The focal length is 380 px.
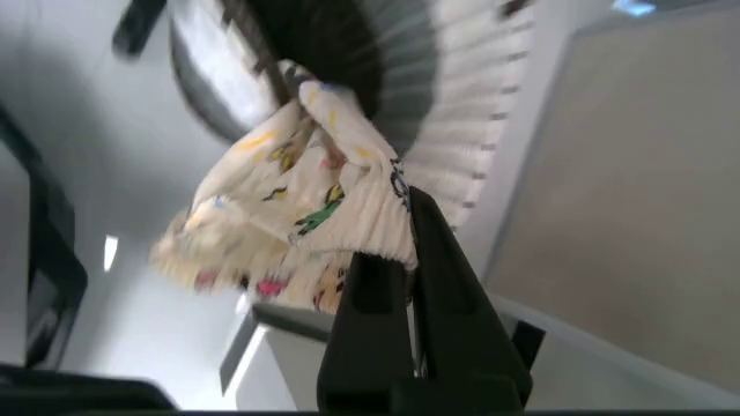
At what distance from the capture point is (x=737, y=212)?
65.5cm

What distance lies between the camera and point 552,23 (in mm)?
1028

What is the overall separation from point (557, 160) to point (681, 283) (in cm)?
39.3

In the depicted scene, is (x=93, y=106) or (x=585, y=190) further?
(x=585, y=190)

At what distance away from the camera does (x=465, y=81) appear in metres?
0.471

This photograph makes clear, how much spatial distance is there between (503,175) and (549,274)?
11.45 inches

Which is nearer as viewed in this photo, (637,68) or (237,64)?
(237,64)

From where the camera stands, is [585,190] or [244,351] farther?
[585,190]

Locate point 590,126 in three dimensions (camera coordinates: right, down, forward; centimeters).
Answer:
(55.4, -20.6, 92.3)

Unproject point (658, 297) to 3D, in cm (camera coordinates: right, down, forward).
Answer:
(55.5, 16.8, 70.4)

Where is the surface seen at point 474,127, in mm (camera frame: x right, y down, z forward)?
(125, -95, 435)

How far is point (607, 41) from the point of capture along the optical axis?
970 mm

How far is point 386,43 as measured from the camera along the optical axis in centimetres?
60.5

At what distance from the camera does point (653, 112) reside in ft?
2.687

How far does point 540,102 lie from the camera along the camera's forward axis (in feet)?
3.442

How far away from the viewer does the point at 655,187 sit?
2.519ft

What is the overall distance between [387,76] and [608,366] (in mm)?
756

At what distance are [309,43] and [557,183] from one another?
69.0 centimetres

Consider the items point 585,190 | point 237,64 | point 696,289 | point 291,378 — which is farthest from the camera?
point 585,190

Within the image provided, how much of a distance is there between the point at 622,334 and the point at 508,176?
46.4 centimetres

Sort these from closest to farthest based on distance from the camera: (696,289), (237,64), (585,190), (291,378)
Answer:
(237,64) → (291,378) → (696,289) → (585,190)

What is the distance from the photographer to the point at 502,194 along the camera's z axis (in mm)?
1027

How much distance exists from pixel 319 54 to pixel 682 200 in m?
0.745
